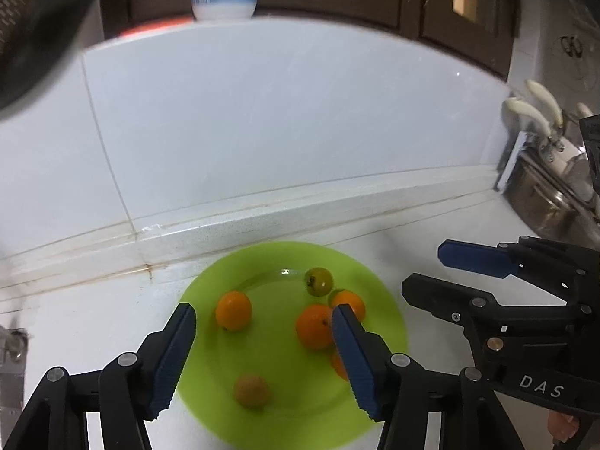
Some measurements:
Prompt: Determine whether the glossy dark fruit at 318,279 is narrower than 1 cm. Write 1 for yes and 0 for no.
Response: 0

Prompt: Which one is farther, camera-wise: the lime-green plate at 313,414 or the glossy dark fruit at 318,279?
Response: My answer is the glossy dark fruit.

